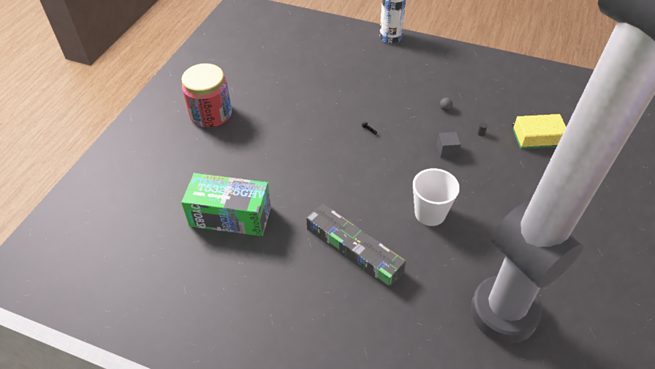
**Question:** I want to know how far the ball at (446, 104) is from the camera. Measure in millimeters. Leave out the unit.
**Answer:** 1192

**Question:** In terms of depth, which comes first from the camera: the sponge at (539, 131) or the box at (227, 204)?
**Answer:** box

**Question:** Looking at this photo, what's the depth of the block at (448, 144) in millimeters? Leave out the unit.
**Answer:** 1100

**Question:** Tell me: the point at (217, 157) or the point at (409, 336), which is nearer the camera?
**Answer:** point at (409, 336)

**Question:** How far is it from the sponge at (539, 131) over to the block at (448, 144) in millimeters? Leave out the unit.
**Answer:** 182

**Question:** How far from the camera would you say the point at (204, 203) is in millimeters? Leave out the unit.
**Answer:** 970

